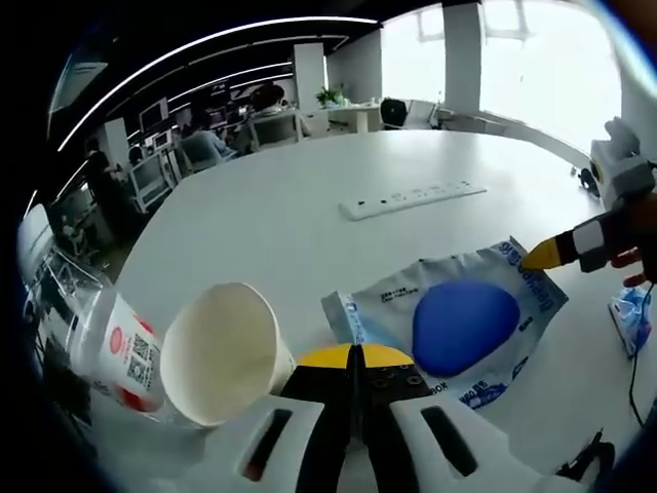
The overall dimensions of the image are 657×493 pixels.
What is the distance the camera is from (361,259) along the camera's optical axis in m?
0.231

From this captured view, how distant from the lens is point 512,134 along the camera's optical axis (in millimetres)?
1592

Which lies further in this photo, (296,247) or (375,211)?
(375,211)

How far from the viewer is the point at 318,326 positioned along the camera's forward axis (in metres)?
0.172

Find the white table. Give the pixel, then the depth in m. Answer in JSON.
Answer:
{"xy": [278, 216], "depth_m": 0.311}

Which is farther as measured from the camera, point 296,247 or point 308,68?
point 308,68

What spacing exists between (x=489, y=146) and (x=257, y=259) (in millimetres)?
953

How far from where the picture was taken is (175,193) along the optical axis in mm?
500

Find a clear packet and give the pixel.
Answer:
(396, 296)

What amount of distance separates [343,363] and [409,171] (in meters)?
0.422

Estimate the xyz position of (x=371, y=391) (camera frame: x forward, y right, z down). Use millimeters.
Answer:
(66, 8, 50)

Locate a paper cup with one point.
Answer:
(220, 354)

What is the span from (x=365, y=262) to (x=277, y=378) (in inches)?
6.54

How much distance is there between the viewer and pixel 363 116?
3243mm

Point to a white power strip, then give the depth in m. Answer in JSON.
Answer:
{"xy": [411, 199], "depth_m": 0.324}

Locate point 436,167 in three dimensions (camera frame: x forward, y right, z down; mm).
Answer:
(442, 201, -195)

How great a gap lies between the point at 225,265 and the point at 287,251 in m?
0.083

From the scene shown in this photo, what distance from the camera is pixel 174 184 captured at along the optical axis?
6.727 feet

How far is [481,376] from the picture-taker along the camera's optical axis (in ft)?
0.379

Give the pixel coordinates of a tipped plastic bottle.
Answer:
[112,354]

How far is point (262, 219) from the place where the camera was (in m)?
0.308

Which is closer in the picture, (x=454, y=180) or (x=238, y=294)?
(x=238, y=294)

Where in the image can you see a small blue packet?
(630, 318)
